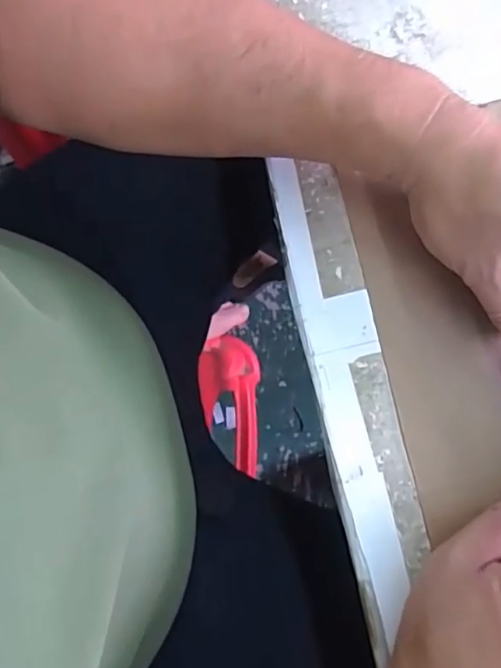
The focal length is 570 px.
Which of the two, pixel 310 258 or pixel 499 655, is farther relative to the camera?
pixel 310 258

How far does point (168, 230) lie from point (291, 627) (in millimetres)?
372

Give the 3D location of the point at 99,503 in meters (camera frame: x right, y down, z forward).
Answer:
(-0.066, 0.075, 0.279)

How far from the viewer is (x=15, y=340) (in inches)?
10.33

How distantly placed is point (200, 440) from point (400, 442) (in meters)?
0.254

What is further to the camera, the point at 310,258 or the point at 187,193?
the point at 187,193

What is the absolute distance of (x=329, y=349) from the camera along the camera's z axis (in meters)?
0.322

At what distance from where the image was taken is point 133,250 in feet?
1.970

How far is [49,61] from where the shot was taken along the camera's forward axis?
25.6 cm

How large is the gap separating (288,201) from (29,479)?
195mm

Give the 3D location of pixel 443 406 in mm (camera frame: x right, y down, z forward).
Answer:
(117, 41, 337)

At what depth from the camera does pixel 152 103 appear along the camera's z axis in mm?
267

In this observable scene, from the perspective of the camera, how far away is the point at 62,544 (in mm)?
258

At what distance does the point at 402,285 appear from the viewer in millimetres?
332

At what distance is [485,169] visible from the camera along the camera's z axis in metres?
0.238

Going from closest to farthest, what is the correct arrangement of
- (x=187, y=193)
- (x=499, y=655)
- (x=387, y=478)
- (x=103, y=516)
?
(x=499, y=655), (x=103, y=516), (x=387, y=478), (x=187, y=193)

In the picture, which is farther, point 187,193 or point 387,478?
point 187,193

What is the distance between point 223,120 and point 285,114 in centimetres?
3.1

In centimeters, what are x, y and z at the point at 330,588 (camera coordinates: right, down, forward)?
(6.5, 19.3, 46.3)

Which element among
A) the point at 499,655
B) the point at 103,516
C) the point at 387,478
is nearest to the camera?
the point at 499,655

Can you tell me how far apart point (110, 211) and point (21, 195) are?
7.9cm

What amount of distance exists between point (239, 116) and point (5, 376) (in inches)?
6.15

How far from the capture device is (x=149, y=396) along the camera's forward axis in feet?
1.170
